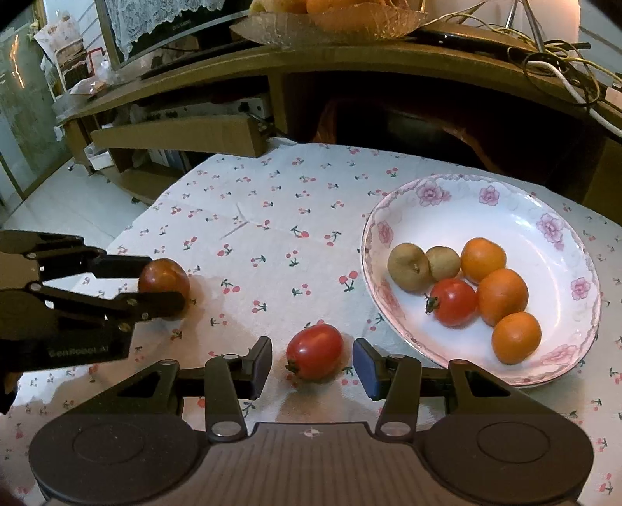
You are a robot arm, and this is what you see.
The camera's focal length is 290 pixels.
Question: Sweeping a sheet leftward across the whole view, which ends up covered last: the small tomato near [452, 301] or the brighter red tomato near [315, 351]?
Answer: The brighter red tomato

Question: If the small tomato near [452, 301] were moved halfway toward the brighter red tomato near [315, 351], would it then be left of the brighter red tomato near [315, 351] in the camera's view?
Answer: No

